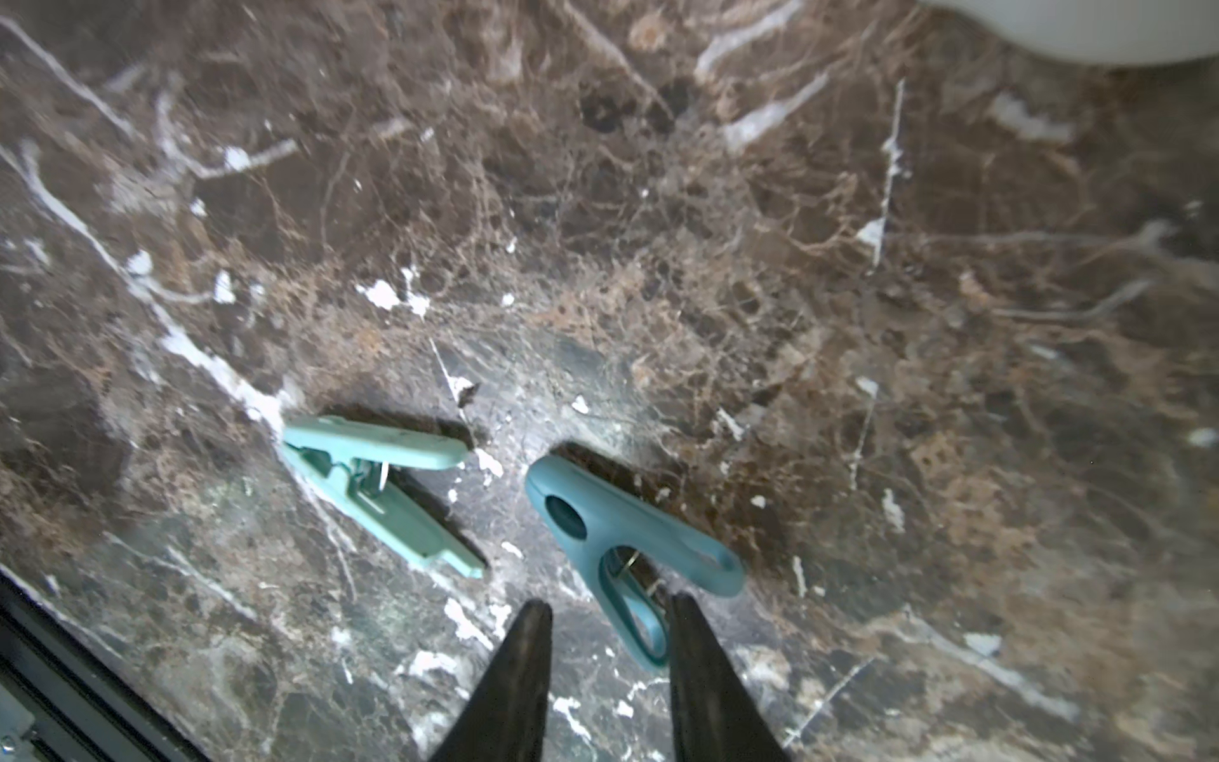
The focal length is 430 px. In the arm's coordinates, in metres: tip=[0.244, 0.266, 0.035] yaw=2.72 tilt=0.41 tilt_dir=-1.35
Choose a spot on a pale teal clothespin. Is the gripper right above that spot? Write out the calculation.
Pale teal clothespin: at (375, 488)
Where the gripper would land: (624, 581)
Gap right in the image ~ -0.077 m
Gap up in the image ~ 0.015 m
Image right, in the arm's axes = (cos(yaw), sin(yaw)) = (cos(2.72), sin(2.72)) = (-0.912, 0.409)
Image up, in the arm's axes = (-sin(yaw), cos(yaw)) = (-0.409, -0.912)
Move = gap right * image right + gap up * image up = -0.077 * (-0.912, 0.409) + 0.015 * (-0.409, -0.912) = (0.064, -0.045) m
Goal = tip + move = (0.244, 0.266) + (0.064, -0.045) = (0.308, 0.221) m
Length of the move = sqrt(0.064**2 + (-0.045)**2) = 0.078 m
Lined up (within 0.02 m)? 0.078 >= 0.02, so no
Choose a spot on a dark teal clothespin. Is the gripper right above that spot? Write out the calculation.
Dark teal clothespin: at (626, 528)
Where the gripper would land: (624, 581)
Gap right in the image ~ 0.001 m
Gap up in the image ~ 0.016 m
Image right, in the arm's axes = (cos(yaw), sin(yaw)) = (cos(2.72), sin(2.72)) = (-0.912, 0.409)
Image up, in the arm's axes = (-sin(yaw), cos(yaw)) = (-0.409, -0.912)
Move = gap right * image right + gap up * image up = 0.001 * (-0.912, 0.409) + 0.016 * (-0.409, -0.912) = (-0.007, -0.014) m
Goal = tip + move = (0.244, 0.266) + (-0.007, -0.014) = (0.237, 0.252) m
Length of the move = sqrt((-0.007)**2 + (-0.014)**2) = 0.016 m
Lined up (within 0.02 m)? 0.016 < 0.02, so yes
